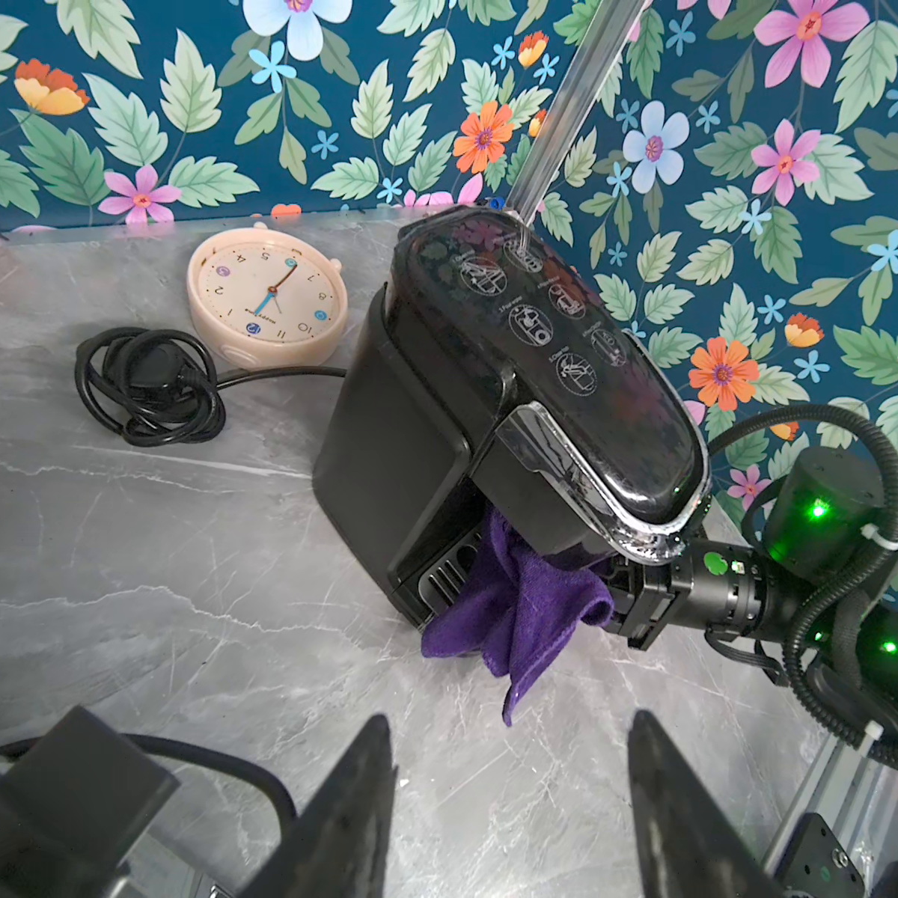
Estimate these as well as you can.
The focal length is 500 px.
**What three-part shift, in the hand's frame, reaches the cream clock located at 263,298, in inches? Use signs: + is right and up and forward.**
[-8.7, +0.1, +14.9]

**5 in forward along the gripper axis — would that still leave it short of the purple cloth located at 516,602? Answer yes or no.**
yes

**I want to know the distance between the gripper fingertips and the black coffee machine located at 509,405. In inches, please.**
6.0

